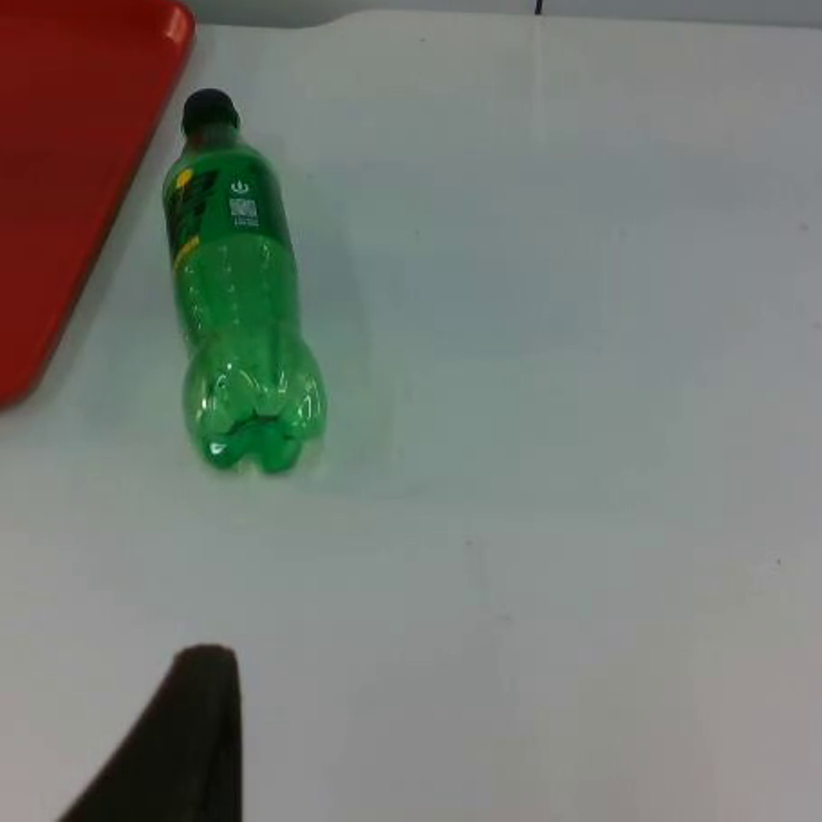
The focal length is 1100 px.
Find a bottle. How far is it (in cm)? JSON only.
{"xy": [255, 392], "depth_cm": 45.8}
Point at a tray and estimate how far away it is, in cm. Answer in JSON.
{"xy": [22, 73], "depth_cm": 68.5}
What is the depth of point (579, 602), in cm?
44.4
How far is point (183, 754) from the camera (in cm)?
9.0
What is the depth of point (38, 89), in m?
0.673
